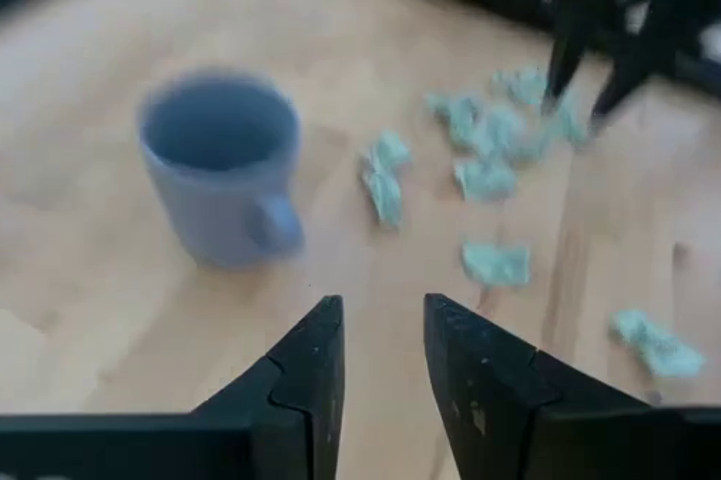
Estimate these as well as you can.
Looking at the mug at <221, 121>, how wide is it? 7.4 cm
